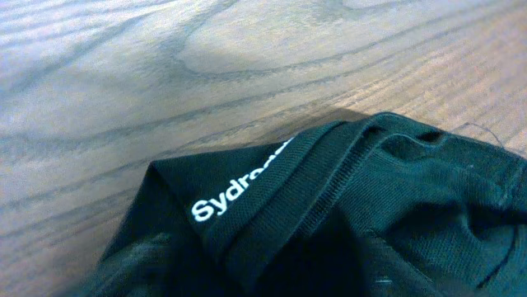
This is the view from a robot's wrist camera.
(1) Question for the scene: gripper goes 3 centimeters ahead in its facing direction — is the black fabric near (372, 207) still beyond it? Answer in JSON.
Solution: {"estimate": false}
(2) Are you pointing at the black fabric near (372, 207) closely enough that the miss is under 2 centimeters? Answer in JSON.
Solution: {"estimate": false}
